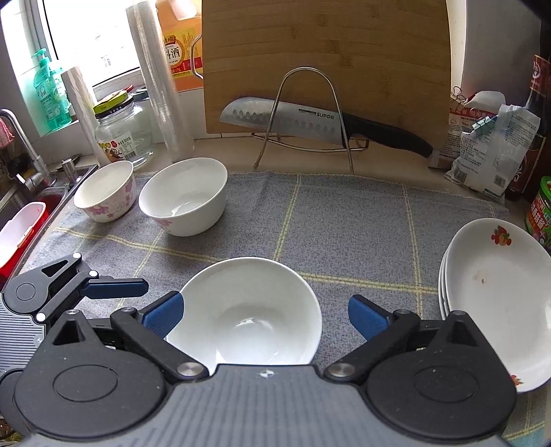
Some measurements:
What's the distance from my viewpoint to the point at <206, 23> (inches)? 10.7 inches
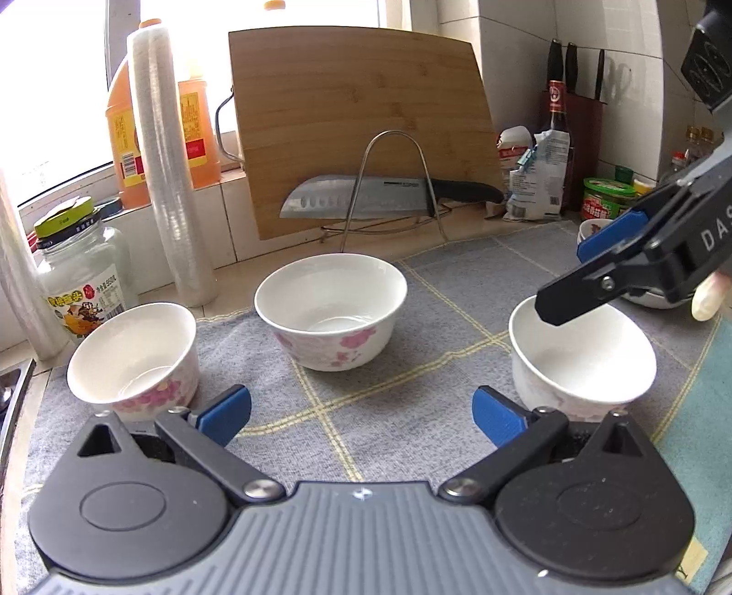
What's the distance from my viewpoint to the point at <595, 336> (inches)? 8.5 inches
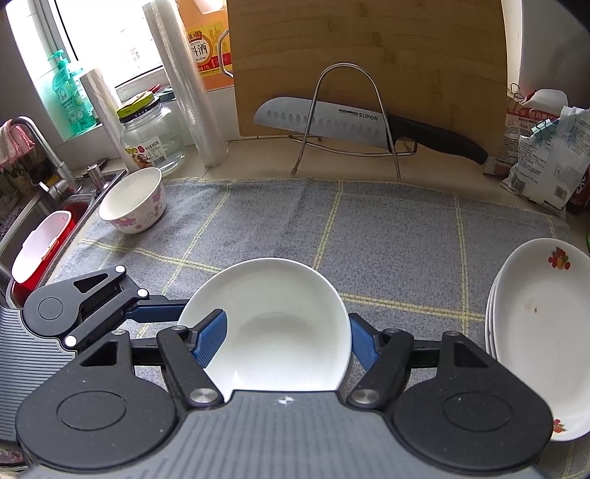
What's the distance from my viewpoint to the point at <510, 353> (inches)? 5.9 inches
